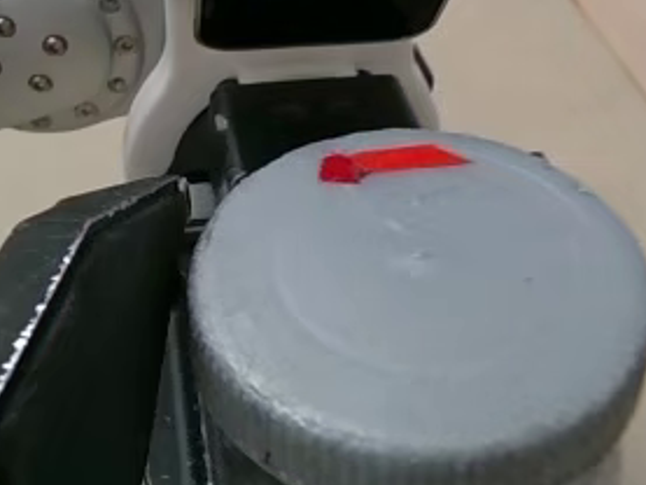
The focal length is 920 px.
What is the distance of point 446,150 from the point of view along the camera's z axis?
0.344 feet

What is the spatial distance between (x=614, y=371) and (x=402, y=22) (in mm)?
85

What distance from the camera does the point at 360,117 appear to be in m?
0.156

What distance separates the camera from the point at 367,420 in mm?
76

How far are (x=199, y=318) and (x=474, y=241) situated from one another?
28 millimetres

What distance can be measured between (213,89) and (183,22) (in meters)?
0.017

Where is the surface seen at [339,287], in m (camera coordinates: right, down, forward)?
(0.002, 0.004, 0.087)

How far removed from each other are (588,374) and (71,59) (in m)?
0.173

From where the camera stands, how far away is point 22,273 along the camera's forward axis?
0.238 feet

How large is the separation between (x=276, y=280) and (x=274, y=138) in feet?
0.214

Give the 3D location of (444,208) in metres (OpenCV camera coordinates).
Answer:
(0.013, -0.004, 0.096)

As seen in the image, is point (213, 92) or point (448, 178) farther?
point (213, 92)

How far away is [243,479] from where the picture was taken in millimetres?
87

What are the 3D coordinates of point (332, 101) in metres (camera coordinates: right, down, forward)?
(0.002, -0.024, 0.158)

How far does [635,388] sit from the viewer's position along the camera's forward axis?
0.270 feet

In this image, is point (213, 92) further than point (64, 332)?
Yes

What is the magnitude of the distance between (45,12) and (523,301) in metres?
0.161

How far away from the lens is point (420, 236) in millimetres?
93

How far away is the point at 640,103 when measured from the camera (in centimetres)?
50.9

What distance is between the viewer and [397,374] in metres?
0.079

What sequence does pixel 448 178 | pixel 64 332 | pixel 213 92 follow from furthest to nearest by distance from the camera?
pixel 213 92, pixel 448 178, pixel 64 332

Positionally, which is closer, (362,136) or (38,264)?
(38,264)

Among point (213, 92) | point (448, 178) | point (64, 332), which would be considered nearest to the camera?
point (64, 332)
